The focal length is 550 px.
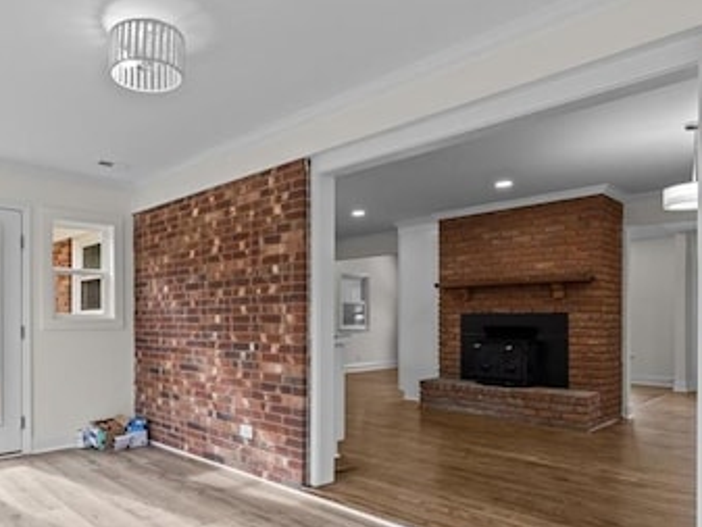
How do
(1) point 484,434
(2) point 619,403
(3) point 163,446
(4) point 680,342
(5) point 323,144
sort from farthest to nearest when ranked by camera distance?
(4) point 680,342 > (2) point 619,403 > (1) point 484,434 > (3) point 163,446 > (5) point 323,144

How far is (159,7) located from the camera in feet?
7.40

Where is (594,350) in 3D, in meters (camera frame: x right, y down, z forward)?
(2.43, 0.96, 6.39)

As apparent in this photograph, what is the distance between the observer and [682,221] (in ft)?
25.1

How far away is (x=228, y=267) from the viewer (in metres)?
4.01

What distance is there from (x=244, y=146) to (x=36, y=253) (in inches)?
75.0

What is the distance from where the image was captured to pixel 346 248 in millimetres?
9266

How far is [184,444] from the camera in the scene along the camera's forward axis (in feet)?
13.7

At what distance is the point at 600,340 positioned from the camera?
21.1 ft

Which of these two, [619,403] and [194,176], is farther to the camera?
[619,403]

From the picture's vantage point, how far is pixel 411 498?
3.35 meters

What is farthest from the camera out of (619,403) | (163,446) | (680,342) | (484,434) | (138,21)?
(680,342)

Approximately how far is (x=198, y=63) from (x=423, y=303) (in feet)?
18.1

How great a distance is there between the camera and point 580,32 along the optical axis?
2.61m

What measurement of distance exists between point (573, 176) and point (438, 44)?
11.4 ft

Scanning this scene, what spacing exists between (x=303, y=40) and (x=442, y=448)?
11.3 ft

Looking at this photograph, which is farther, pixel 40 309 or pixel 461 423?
pixel 461 423

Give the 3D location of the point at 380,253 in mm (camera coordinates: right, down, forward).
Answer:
(344, -117, 8840)

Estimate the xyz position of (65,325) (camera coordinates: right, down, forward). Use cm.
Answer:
(-240, 52, 423)

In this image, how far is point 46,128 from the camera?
11.1ft

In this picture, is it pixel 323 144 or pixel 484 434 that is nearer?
pixel 323 144

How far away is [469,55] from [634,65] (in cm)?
68

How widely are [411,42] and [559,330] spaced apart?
4.60 m
